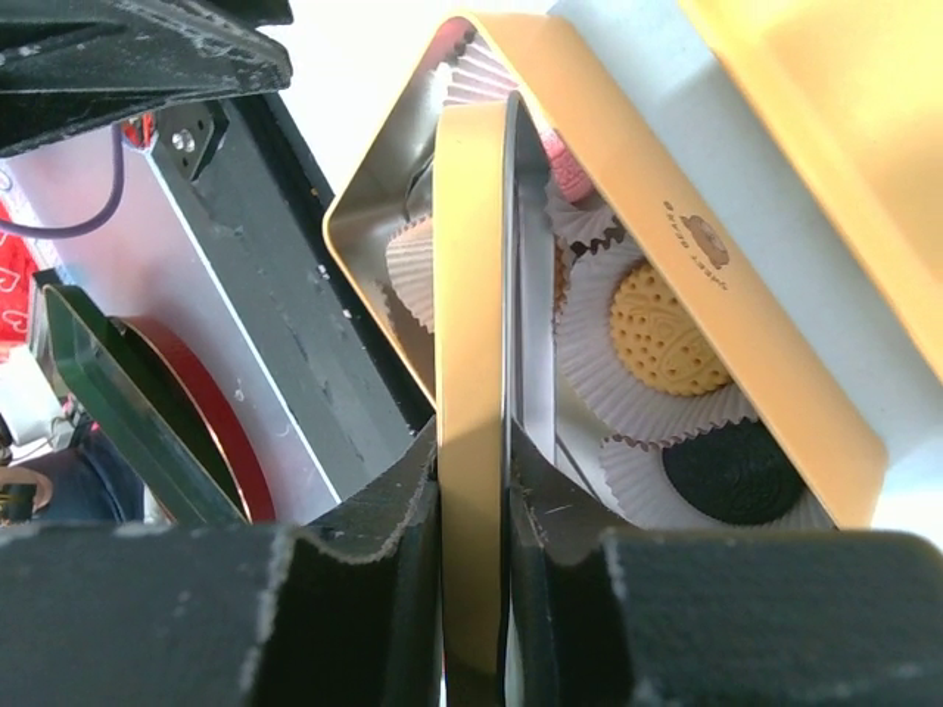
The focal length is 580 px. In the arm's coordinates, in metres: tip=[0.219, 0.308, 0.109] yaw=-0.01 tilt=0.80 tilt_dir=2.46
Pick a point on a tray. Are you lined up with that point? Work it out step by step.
Tray: pixel (849, 103)
Where the gripper would land if it went straight down: (608, 336)
Offset right in the picture ~ 0.055 m
Offset up in the picture ~ 0.075 m
Picture right, in the arm's axes = (cos(yaw), sin(yaw)) = (cos(-0.01), sin(-0.01)) = (1.000, -0.010)
Picture up, in the arm's axes = (-sin(yaw), cos(yaw)) = (0.010, 1.000)
Move = offset right * picture right + offset up * picture up = 0.055 * (1.000, -0.010) + 0.075 * (0.010, 1.000) = (0.056, 0.074) m
Goal = tip + move = (0.219, 0.308) + (0.056, 0.074) = (0.275, 0.382) m
Length of the move = sqrt(0.056**2 + 0.074**2) = 0.093 m
Lined up (within 0.02 m)? 0.093 >= 0.02, so no
